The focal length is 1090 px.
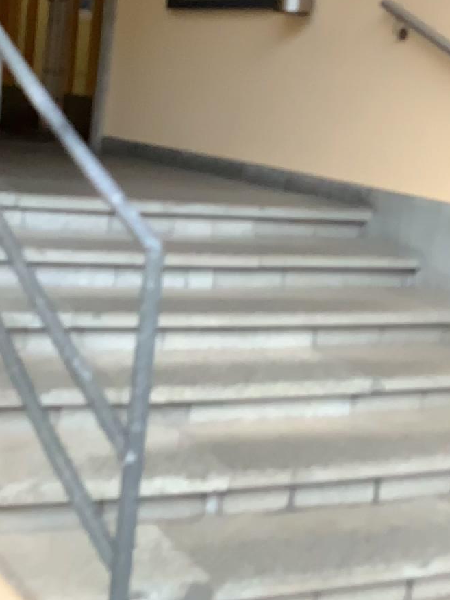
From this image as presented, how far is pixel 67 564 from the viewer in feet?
8.92

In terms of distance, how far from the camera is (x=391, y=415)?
3.62 m

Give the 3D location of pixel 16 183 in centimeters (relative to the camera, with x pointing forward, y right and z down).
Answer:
(477, -92, -51)

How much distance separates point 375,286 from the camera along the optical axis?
4362 mm

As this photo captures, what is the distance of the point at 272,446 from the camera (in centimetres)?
330

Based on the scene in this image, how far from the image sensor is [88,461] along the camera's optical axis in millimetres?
3017

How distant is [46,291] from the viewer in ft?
11.7

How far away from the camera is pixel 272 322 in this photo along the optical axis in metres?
3.84

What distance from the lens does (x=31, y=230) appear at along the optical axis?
394 centimetres

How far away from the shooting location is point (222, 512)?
119 inches
